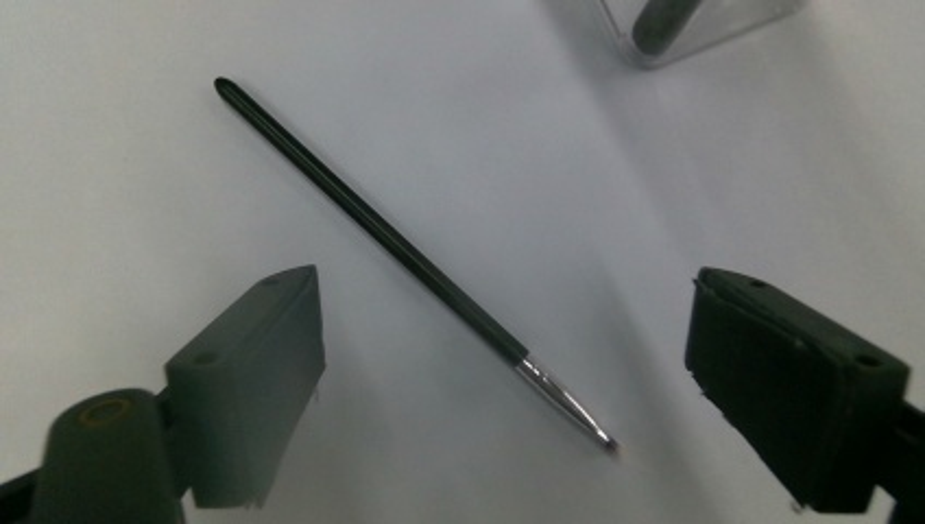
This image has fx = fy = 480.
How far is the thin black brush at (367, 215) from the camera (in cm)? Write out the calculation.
Physical size ~ 15.2 cm
Edges: (218, 77), (616, 448)
Apparent size = sqrt((616 - 218)**2 + (448 - 77)**2) = 544 px
Depth = focal length * physical size / apparent size = 480 * 15.2 / 544 = 13.4 cm
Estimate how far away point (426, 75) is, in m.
0.137
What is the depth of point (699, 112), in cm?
13.6
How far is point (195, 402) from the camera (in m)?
0.062
